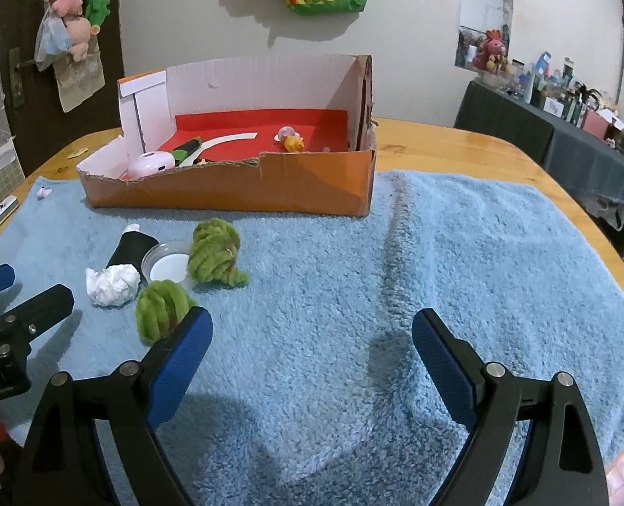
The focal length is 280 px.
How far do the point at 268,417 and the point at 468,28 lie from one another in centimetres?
150.3

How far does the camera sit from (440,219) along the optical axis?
0.207 m

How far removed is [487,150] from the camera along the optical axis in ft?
1.177

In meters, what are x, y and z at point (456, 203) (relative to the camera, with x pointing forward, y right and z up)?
(0.224, 0.131, 0.043)

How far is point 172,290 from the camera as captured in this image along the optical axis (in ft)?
0.414

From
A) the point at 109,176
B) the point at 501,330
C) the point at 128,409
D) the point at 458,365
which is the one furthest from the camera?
the point at 109,176

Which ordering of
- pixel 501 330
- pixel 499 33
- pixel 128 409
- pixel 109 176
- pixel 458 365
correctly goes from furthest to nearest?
pixel 499 33 → pixel 109 176 → pixel 501 330 → pixel 458 365 → pixel 128 409

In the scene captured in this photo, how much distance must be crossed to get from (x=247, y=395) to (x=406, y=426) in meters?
0.071

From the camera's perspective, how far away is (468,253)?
0.177 metres

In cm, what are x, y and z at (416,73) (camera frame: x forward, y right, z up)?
(102.7, 49.0, 82.2)

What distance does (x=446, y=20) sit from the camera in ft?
2.650

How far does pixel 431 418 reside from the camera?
10.0cm

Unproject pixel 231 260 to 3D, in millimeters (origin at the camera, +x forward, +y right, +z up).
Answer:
(148, -44, -4)

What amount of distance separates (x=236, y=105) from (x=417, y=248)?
31.6cm

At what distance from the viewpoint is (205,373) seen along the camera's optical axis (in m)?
0.117

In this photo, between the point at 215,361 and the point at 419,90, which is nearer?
the point at 215,361

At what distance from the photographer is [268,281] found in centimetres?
16.2

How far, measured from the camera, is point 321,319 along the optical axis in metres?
0.143

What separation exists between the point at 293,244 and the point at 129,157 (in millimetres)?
251

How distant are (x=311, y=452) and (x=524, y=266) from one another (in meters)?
0.190

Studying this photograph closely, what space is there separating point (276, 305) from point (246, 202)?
89 mm

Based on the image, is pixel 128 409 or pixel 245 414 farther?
pixel 245 414

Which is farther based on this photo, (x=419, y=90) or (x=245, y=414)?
(x=419, y=90)
